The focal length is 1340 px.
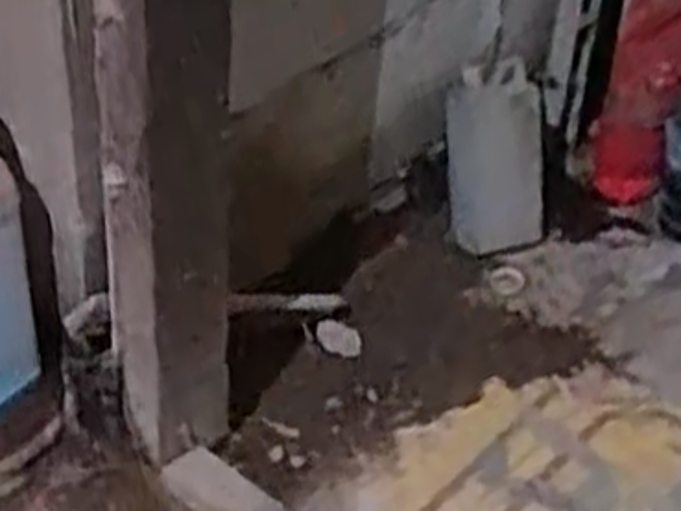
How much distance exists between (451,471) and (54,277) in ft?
1.446

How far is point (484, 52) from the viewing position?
154.4 centimetres

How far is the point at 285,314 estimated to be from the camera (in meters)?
1.397

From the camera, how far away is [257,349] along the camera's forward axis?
141.5cm

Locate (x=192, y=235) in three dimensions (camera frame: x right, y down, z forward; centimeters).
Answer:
(-12.3, -1.7, 111.4)

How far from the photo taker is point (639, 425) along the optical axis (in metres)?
1.383

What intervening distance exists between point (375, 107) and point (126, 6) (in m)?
0.558

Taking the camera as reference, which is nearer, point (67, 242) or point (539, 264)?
point (67, 242)

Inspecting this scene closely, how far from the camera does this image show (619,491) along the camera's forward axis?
51.36 inches

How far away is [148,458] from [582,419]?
448mm

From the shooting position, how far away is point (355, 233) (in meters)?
1.570

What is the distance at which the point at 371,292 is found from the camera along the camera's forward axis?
1509mm

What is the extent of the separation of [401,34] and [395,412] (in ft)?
1.281

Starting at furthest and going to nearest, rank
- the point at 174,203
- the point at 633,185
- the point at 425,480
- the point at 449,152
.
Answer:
the point at 633,185, the point at 449,152, the point at 425,480, the point at 174,203

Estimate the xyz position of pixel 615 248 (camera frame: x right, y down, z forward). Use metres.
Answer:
(0.317, -0.008, 1.605)

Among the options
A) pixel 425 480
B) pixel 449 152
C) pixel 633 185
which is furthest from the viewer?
pixel 633 185

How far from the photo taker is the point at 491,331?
4.779 ft

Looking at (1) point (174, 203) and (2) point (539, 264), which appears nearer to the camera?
(1) point (174, 203)

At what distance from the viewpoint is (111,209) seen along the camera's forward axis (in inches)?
42.31

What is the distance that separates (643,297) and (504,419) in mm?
264

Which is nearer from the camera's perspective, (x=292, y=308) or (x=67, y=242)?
(x=67, y=242)

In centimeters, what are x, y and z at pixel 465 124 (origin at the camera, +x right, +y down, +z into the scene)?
(13.6, -14.4, 150.8)

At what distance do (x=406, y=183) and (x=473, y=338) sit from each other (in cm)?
23.3
